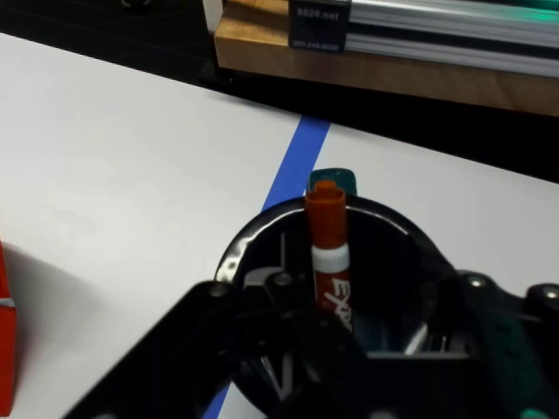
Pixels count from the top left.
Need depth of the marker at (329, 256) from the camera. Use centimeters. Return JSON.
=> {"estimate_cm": 19.1}
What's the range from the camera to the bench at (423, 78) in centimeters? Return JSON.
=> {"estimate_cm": 29.6}
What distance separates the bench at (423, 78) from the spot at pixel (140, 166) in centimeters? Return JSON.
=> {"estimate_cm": 21.3}
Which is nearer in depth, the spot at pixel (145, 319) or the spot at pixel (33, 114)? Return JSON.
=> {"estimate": "spot at pixel (145, 319)"}
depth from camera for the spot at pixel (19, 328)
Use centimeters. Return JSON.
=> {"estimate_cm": 26.6}
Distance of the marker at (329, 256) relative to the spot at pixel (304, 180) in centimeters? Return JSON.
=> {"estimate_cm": 12.8}
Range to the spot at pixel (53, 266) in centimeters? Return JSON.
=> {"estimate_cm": 28.4}
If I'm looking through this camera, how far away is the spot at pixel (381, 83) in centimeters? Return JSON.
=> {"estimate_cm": 30.7}
